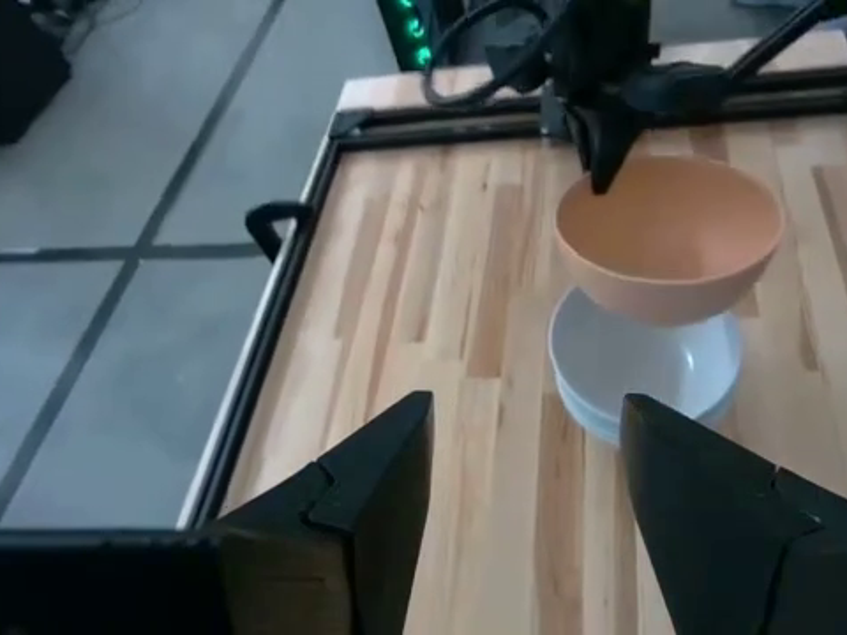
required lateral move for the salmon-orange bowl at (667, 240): Right.
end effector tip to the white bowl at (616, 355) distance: 41 cm.
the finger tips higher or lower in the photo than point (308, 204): Lower.
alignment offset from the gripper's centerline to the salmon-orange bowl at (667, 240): 13 cm right / 3 cm down.
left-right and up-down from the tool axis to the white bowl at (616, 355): 10 cm right / 14 cm down.
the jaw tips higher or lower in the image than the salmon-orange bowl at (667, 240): Lower.
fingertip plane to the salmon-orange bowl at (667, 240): 33 cm.
